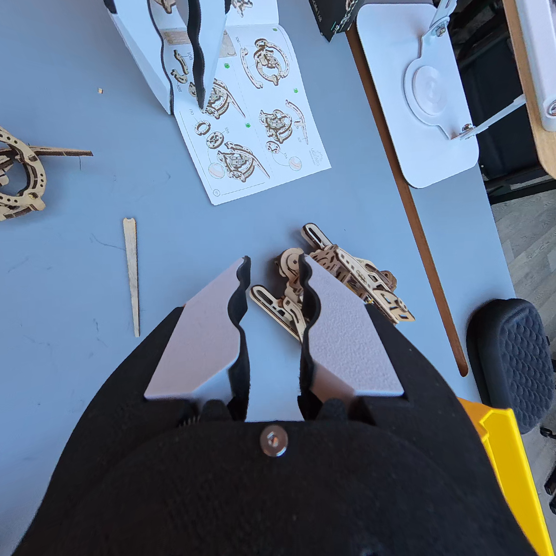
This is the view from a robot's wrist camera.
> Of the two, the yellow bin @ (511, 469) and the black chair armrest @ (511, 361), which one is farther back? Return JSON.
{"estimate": "black chair armrest"}
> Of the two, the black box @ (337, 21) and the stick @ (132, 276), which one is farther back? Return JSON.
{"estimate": "black box"}
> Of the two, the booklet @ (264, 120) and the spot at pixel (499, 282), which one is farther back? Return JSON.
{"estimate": "spot at pixel (499, 282)"}
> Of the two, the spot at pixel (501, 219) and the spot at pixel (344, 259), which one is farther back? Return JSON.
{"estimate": "spot at pixel (501, 219)"}
